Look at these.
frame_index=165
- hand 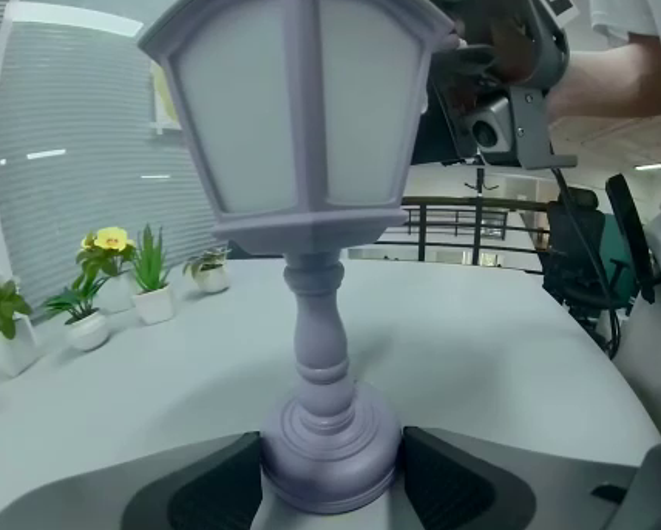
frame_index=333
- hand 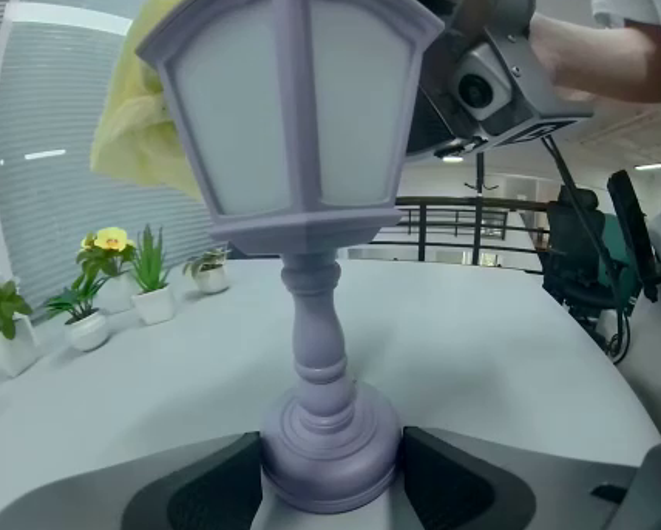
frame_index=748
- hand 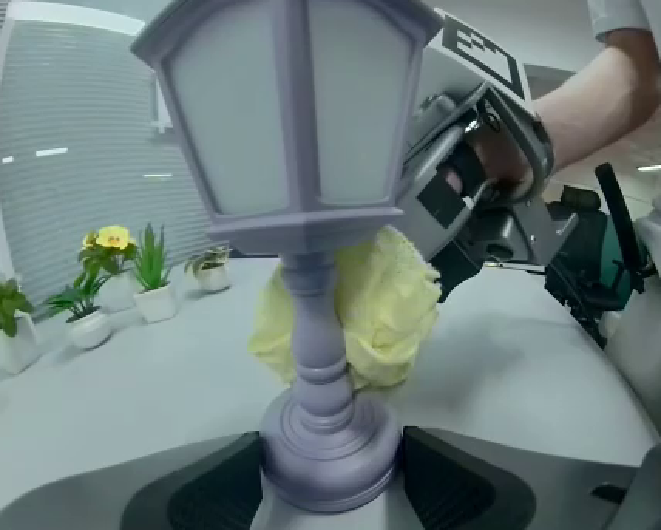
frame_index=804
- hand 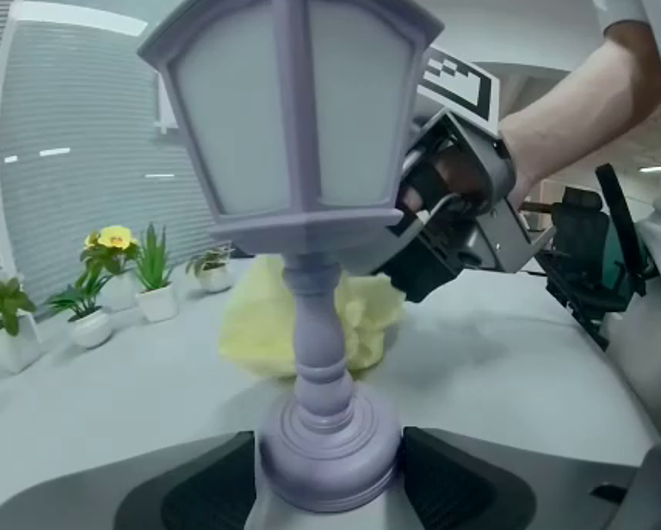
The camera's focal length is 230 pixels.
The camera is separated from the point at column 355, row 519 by 0.059 meters.
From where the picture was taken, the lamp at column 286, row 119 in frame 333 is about 0.041 meters away.
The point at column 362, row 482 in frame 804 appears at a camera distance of 0.064 meters.
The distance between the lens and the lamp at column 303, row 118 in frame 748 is 0.042 meters.
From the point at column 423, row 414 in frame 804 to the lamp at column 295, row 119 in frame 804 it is 0.148 meters.
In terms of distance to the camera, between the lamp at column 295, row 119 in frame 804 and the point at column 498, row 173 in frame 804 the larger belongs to the point at column 498, row 173 in frame 804.
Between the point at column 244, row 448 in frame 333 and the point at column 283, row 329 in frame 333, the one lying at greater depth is the point at column 283, row 329 in frame 333.
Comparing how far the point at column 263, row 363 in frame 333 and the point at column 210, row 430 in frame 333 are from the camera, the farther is the point at column 263, row 363 in frame 333.
